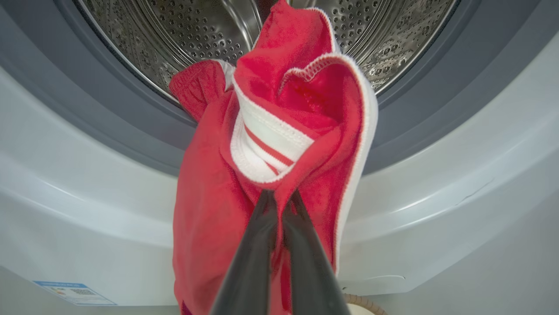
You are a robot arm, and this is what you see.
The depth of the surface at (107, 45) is 7.8 inches.
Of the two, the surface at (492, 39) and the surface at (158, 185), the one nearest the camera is the surface at (492, 39).
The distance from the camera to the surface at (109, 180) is 8.1 inches.
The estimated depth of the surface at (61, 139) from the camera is 7.0 inches.
